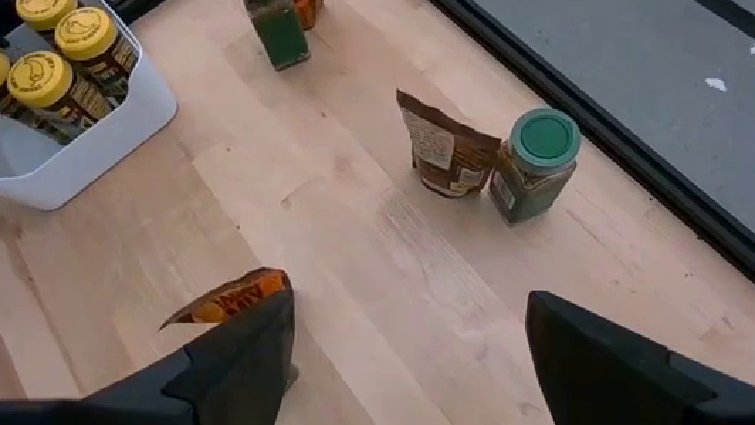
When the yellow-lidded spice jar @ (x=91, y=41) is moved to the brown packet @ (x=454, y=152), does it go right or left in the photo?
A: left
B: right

B

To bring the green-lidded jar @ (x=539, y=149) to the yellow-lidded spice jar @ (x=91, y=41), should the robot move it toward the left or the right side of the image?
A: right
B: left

B

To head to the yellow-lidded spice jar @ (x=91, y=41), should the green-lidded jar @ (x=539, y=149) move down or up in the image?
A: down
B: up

B

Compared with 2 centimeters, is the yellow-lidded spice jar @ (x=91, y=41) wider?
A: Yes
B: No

A

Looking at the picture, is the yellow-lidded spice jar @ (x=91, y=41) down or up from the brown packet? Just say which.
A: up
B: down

A

